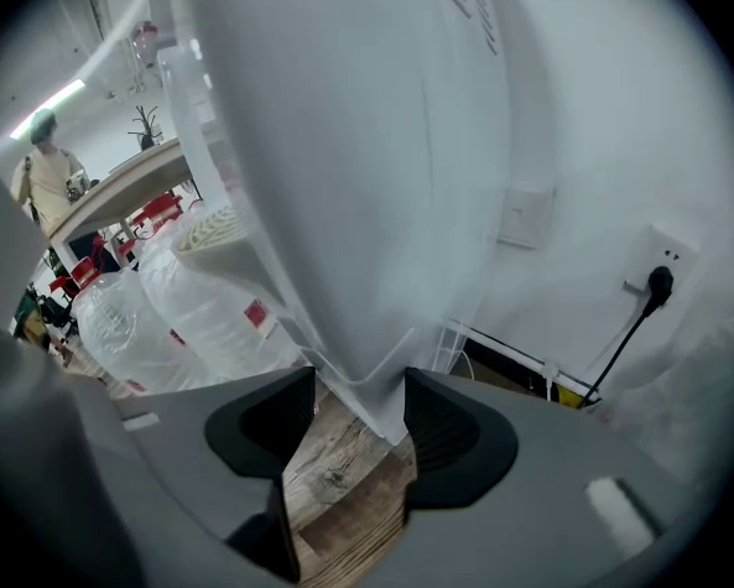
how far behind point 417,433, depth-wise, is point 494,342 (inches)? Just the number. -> 11.0
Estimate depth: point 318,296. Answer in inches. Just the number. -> 2.0
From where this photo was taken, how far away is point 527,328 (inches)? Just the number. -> 11.3
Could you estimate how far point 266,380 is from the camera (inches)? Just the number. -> 2.6
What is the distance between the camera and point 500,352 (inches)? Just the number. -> 13.8
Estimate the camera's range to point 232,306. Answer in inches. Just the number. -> 12.8
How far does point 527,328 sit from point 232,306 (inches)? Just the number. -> 22.5
